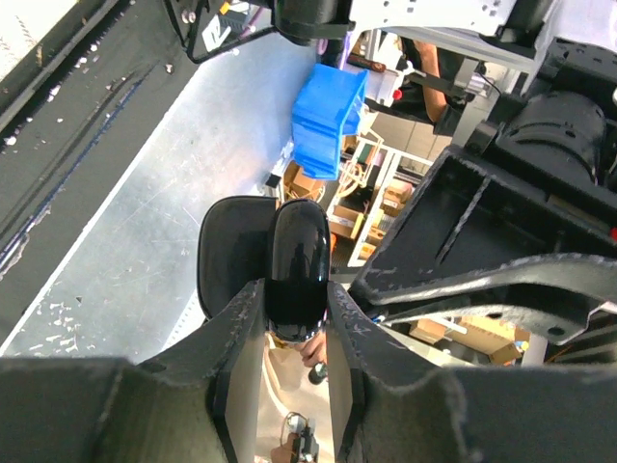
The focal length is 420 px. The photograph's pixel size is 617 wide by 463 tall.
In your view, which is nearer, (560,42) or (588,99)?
(588,99)

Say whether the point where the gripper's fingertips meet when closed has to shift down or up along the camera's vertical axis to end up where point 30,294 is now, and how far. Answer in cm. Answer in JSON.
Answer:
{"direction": "down", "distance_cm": 3.6}

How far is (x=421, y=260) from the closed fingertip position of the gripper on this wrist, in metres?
0.057

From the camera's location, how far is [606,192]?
185 millimetres

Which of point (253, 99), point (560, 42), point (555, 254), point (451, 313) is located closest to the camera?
point (451, 313)

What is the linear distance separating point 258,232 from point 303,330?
1.50 inches

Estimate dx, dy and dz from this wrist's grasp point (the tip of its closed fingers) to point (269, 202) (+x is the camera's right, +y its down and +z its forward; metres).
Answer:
(-0.009, -0.031, 0.008)

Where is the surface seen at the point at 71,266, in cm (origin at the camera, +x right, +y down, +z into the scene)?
(-23.2, 3.5, 39.8)

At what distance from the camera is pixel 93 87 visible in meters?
0.344

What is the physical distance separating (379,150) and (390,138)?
0.579 ft

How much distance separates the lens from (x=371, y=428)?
0.064 meters

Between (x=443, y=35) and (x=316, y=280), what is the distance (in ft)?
2.257

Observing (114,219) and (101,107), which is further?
(114,219)

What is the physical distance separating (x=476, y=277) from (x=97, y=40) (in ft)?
1.111

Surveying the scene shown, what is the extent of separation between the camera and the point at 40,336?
1.274 feet

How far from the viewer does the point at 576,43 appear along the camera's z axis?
11.68 inches

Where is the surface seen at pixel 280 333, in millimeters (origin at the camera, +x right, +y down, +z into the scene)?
(-10, 35, 142)

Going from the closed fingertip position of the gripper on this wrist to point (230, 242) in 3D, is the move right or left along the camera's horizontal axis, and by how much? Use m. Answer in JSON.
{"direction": "left", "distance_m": 0.023}

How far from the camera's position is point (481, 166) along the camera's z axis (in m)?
0.188

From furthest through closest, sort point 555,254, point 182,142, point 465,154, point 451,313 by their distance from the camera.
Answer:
1. point 182,142
2. point 465,154
3. point 555,254
4. point 451,313

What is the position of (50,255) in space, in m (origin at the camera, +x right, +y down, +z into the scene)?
(-0.232, 0.021, 0.364)

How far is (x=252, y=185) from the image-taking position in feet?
2.601

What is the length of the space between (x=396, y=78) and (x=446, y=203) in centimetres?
90.3

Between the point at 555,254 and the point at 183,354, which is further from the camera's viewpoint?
the point at 555,254

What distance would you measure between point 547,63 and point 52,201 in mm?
395

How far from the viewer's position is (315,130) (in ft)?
2.835

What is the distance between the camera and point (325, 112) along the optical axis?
834 millimetres
